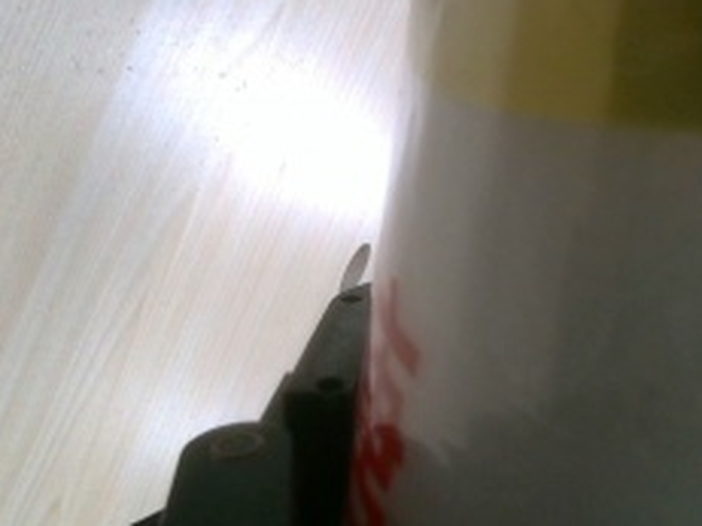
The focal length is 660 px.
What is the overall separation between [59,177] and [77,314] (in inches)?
2.40

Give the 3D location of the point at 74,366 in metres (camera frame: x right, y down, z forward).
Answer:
(-0.106, 0.041, 0.277)

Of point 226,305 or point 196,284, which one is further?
point 226,305

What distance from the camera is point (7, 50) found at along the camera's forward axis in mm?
190

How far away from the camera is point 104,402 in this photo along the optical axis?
1.013 feet

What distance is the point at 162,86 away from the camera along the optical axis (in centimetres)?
24.8

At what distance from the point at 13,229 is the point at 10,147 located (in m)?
0.03

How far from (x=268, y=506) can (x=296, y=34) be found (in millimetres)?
274

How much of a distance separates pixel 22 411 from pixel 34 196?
0.09 meters

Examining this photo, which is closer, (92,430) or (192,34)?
(192,34)

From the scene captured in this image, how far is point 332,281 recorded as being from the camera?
0.51m

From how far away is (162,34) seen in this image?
236 mm

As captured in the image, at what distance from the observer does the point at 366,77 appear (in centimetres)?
39.7

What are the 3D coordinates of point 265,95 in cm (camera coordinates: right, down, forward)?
(-3.6, -7.5, 31.0)

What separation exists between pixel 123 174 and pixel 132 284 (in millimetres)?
54

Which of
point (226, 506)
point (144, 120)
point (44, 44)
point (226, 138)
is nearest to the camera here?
point (226, 506)

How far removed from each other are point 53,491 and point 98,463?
27 mm

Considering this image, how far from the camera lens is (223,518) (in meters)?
0.07

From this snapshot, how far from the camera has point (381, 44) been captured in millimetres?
393

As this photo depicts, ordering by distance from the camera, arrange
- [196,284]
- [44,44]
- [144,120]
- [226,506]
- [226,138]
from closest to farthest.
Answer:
[226,506]
[44,44]
[144,120]
[226,138]
[196,284]

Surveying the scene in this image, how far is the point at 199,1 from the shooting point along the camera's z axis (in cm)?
24.5

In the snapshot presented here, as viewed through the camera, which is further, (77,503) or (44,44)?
(77,503)

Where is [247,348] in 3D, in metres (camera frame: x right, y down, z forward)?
(-0.062, 0.053, 0.425)
